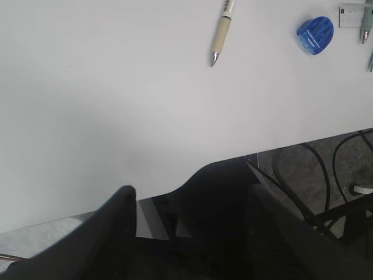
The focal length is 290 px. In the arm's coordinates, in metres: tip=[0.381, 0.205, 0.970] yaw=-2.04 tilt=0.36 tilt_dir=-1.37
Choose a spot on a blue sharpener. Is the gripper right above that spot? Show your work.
Blue sharpener: pixel (315, 35)
Going straight down, the gripper lands at: (138, 133)
Error right in the picture ≈ 0.208 m
Error up in the picture ≈ 0.111 m
Picture right, in the arm's axes = (cos(yaw), sin(yaw)) = (cos(-2.04), sin(-2.04)) = (-0.452, -0.892)
Picture up, in the arm's axes = (-sin(yaw), cos(yaw)) = (0.892, -0.452)
Move = error right · picture right + error up · picture up = 0.208 · (-0.452, -0.892) + 0.111 · (0.892, -0.452) = (0.005, -0.236) m
Target = tip + move = (0.381, 0.205) + (0.005, -0.236) = (0.386, -0.031) m
Distance to move = √(0.005² + (-0.236)²) = 0.236 m
Lined up (within 0.02 m)? 0.236 ≥ 0.02, so no
